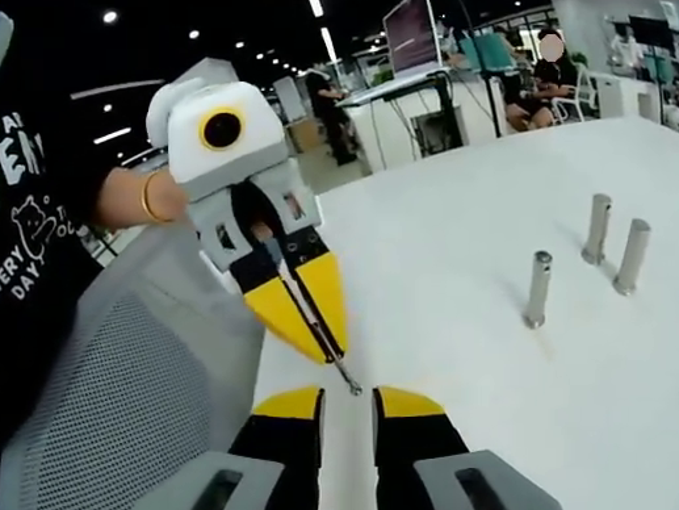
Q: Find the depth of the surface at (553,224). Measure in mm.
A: 247 millimeters
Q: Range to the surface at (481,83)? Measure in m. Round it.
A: 1.58 meters
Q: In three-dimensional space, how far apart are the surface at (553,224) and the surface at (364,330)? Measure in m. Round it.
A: 0.25 meters
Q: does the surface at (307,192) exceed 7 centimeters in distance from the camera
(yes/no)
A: yes
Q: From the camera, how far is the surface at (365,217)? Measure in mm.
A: 416 millimeters
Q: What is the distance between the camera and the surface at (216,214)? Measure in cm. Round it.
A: 16 centimeters
